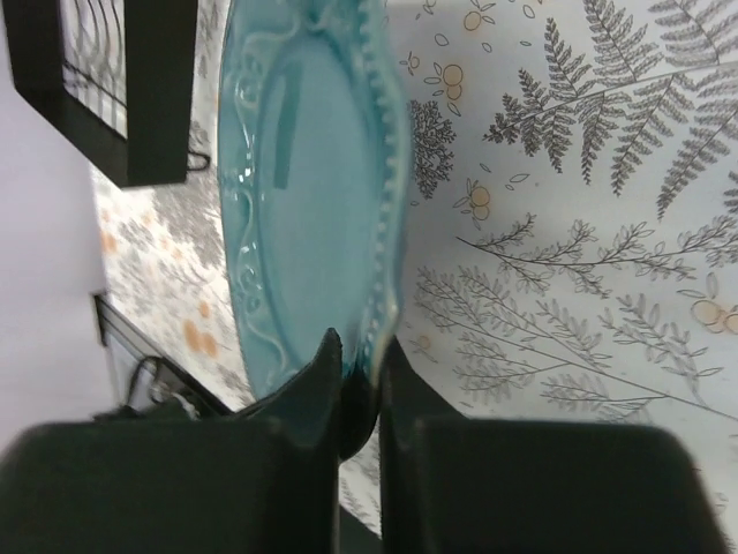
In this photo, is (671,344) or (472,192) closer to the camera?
(671,344)

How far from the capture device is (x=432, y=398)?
89 millimetres

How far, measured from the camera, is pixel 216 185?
389 millimetres

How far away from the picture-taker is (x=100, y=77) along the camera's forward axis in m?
0.453

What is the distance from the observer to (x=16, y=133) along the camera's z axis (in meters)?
0.568

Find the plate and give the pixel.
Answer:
(311, 196)

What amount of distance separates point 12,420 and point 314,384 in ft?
2.624

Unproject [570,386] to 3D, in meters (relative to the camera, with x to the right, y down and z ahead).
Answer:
(0.095, 0.049, 0.214)

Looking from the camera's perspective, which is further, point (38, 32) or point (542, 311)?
point (38, 32)

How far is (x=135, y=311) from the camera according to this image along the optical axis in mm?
606

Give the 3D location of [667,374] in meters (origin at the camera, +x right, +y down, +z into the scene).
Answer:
(0.122, 0.038, 0.184)

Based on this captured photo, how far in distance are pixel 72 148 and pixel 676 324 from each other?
2.348ft

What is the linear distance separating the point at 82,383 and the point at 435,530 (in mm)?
857

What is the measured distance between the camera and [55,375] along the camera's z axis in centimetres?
69.8

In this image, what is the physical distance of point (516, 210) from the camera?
0.694ft

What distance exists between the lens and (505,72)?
20.0cm

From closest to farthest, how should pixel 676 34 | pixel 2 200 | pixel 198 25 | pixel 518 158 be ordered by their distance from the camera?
1. pixel 676 34
2. pixel 518 158
3. pixel 198 25
4. pixel 2 200

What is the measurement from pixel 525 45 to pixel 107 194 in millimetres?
556
